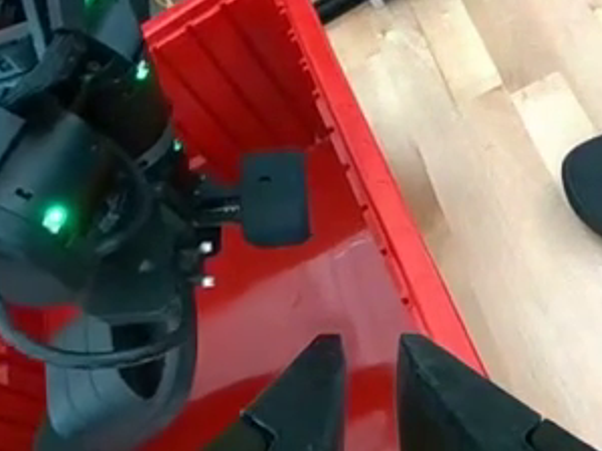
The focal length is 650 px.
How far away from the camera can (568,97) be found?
1.849 feet

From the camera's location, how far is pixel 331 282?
59.3 cm

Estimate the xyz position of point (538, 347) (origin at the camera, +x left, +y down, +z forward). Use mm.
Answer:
(-181, 93, 488)

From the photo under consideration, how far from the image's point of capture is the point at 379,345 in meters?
0.545

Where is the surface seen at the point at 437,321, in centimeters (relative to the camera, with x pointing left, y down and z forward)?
(-6.8, 4.8, 32.4)

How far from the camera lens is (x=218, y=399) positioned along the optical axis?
1.956ft

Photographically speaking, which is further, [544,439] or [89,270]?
[89,270]

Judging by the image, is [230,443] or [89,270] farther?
[89,270]

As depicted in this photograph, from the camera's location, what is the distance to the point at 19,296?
284mm

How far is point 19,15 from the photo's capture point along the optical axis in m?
0.275

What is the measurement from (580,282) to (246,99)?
0.323 metres

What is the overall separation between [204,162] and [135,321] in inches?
12.36

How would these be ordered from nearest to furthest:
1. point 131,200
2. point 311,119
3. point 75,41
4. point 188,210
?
point 75,41 < point 131,200 < point 188,210 < point 311,119

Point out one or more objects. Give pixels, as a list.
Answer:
- black slide (113, 391)

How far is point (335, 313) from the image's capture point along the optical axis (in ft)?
1.898

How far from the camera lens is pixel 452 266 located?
1.806 ft

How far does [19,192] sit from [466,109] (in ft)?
1.492

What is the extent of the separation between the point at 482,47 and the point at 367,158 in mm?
312
